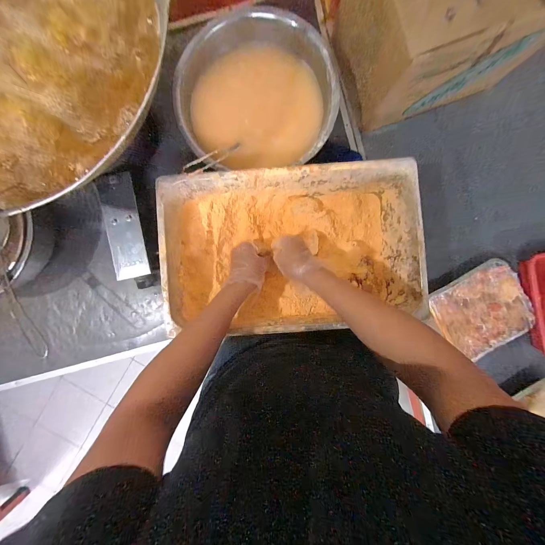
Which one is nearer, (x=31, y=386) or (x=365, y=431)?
(x=365, y=431)

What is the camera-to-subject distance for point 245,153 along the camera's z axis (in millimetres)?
540

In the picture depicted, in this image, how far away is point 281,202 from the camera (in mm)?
603

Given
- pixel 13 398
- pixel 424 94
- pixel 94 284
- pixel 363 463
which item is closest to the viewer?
pixel 363 463

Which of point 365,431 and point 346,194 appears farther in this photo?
point 346,194

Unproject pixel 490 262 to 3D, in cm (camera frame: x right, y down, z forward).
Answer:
(54.5, -2.6, 60.9)

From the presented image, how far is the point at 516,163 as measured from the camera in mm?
576

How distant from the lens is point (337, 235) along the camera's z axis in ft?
2.01

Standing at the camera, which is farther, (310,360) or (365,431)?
(310,360)

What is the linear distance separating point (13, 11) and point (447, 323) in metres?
1.00

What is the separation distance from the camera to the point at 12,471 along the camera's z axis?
1.51 meters

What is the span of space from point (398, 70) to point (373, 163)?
15.9cm

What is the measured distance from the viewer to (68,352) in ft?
2.12

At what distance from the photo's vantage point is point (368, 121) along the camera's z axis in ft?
1.88

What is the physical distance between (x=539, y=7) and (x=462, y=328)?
60.4 centimetres

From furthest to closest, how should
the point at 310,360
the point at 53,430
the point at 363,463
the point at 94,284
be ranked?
the point at 53,430
the point at 94,284
the point at 310,360
the point at 363,463

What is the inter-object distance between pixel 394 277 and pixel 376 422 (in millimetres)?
327

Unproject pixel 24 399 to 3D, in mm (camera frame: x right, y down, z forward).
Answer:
(-1556, 795, 1531)

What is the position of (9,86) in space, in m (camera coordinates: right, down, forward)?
(-0.387, -0.274, 0.359)

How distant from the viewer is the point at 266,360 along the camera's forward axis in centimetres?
46.0

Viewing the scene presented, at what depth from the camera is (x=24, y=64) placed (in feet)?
1.18

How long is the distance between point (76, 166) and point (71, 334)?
0.48 m

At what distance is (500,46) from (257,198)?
522 millimetres
